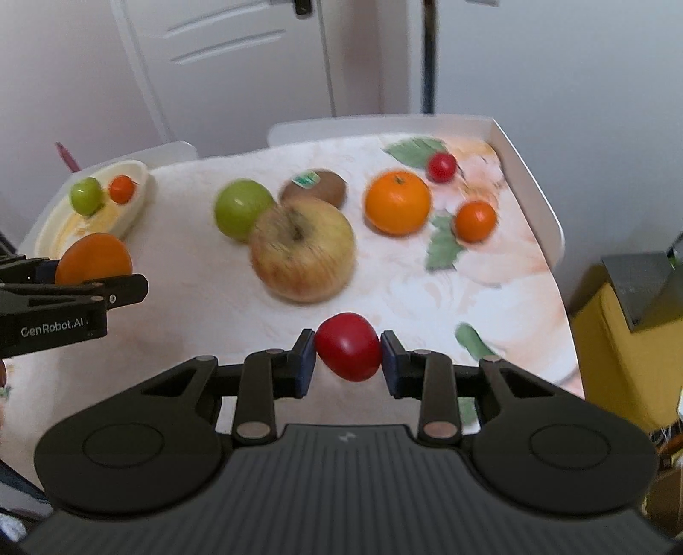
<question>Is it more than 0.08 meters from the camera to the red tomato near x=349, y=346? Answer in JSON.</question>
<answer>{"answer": true}</answer>
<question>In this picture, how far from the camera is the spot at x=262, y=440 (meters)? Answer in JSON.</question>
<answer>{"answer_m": 0.055}</answer>
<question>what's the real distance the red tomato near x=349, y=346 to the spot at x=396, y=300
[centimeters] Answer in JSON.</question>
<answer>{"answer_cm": 10.4}</answer>
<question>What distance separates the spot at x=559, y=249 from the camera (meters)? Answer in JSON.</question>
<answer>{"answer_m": 0.209}</answer>
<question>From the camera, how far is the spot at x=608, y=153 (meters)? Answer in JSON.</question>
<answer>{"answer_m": 0.408}</answer>
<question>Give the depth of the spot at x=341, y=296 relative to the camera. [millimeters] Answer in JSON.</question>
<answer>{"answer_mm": 236}</answer>
